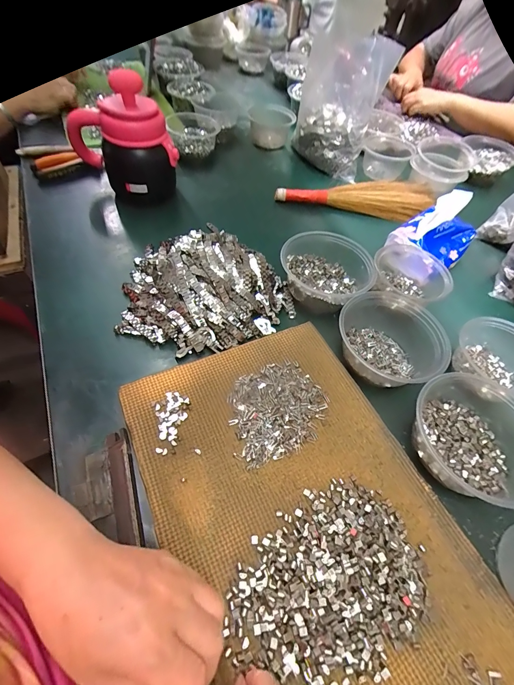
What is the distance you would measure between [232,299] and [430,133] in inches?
31.65

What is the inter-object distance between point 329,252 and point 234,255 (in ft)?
1.40

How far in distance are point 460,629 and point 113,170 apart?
0.78m

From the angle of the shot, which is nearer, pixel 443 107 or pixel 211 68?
pixel 443 107

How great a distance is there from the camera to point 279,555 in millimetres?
281

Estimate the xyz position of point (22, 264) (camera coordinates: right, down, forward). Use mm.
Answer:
(-354, -117, 481)

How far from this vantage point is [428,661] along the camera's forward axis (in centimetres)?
25.5

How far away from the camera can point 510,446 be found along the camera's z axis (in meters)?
0.36

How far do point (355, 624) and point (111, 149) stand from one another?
2.109 feet

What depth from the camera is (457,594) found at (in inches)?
11.26

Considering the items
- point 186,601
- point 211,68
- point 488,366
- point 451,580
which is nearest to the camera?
point 186,601

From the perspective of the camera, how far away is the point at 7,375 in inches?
42.27

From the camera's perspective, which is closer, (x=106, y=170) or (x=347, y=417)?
(x=347, y=417)

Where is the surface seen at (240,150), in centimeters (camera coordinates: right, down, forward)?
(-3.9, -44.7, 74.0)

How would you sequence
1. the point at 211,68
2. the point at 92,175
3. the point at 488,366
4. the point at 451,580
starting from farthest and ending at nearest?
the point at 211,68, the point at 92,175, the point at 488,366, the point at 451,580

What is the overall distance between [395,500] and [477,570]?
86 millimetres

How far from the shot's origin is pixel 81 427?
33.8cm

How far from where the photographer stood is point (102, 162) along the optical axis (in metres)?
0.60

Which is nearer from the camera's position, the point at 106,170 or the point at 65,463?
the point at 65,463

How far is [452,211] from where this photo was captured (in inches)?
20.11

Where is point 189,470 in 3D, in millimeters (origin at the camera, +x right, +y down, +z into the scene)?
(-67, 129, 319)

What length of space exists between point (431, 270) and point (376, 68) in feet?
1.33

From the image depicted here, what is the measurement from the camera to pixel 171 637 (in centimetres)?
19.3
